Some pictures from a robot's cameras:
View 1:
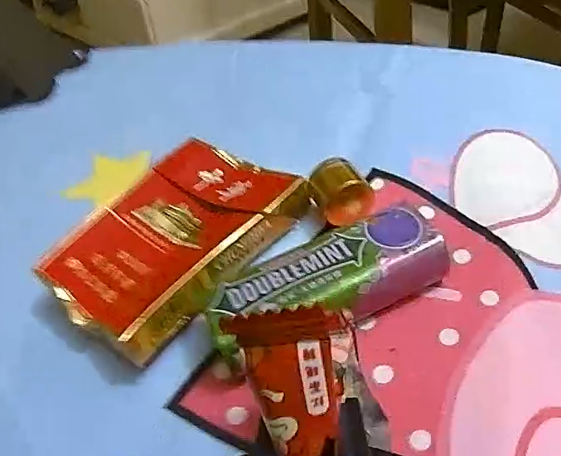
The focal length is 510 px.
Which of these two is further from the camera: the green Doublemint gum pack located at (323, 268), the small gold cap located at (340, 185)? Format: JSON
{"answer": "small gold cap"}
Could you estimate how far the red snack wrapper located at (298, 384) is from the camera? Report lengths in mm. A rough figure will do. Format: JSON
{"answer_mm": 108}
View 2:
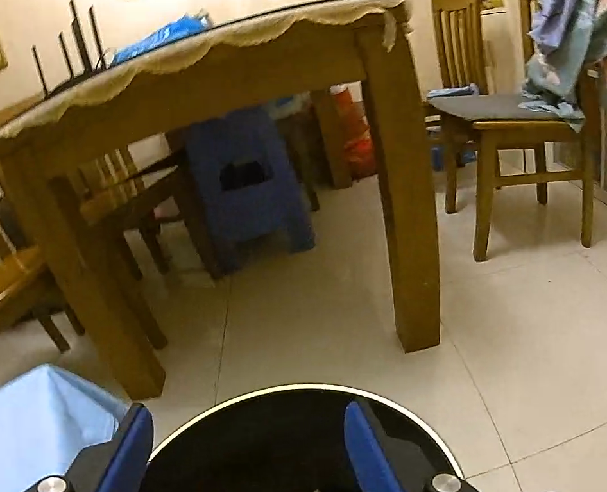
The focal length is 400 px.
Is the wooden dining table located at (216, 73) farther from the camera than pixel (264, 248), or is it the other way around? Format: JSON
{"answer": "pixel (264, 248)"}
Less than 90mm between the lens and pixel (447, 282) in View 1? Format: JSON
{"answer": false}
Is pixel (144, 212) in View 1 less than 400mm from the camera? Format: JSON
{"answer": true}
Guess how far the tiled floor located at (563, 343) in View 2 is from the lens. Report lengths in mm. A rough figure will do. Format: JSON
{"answer_mm": 777}
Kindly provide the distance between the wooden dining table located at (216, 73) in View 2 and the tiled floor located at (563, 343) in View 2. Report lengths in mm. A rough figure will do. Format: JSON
{"answer_mm": 923}
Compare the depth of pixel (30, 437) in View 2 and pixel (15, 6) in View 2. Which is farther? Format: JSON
{"answer": "pixel (15, 6) in View 2"}
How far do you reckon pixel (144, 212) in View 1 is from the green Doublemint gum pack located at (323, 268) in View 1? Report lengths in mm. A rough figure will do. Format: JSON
{"answer_mm": 81}
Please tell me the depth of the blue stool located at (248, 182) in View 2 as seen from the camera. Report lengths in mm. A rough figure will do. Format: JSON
{"answer_mm": 1351}
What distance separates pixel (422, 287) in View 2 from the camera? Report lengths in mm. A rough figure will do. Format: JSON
{"answer_mm": 798}
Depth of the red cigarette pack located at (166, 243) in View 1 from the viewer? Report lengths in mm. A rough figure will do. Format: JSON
{"answer_mm": 187}
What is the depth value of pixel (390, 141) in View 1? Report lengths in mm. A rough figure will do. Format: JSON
{"answer_mm": 229}
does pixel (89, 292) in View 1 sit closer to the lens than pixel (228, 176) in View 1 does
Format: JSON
{"answer": true}
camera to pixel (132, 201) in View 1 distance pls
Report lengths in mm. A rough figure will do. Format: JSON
{"answer_mm": 207}
